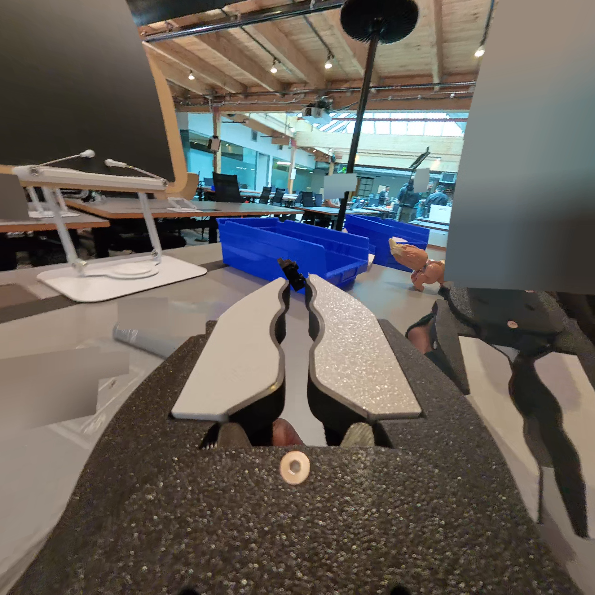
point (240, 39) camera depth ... 180.9 inches
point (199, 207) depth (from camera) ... 85.8 inches
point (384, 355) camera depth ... 3.1 inches
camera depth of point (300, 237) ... 26.6 inches
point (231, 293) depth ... 17.5 inches
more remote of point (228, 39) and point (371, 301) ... point (228, 39)
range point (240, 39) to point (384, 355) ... 262.0 inches
